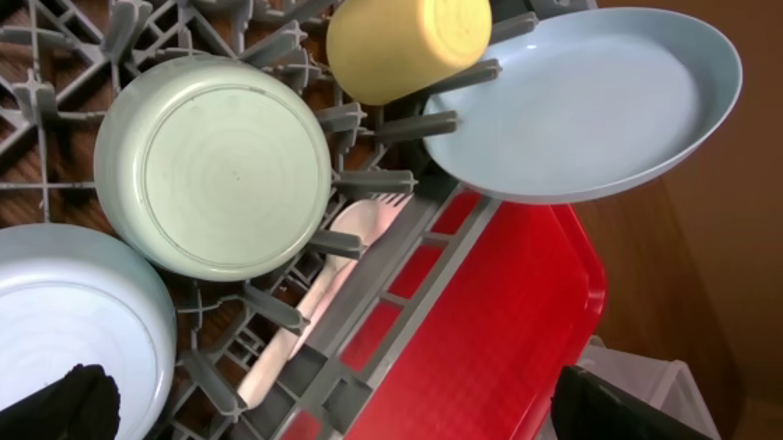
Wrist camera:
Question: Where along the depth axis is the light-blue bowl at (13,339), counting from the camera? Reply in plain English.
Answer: By my estimate, the light-blue bowl at (13,339) is 17 centimetres from the camera.

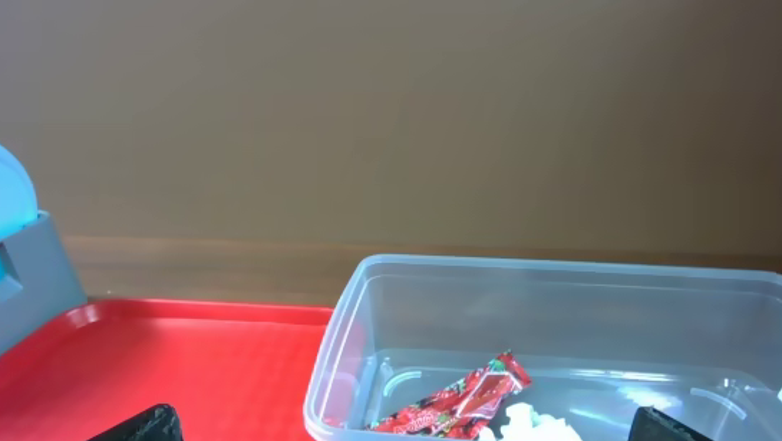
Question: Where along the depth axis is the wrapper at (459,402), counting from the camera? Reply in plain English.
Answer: By my estimate, the wrapper at (459,402) is 33 centimetres from the camera.

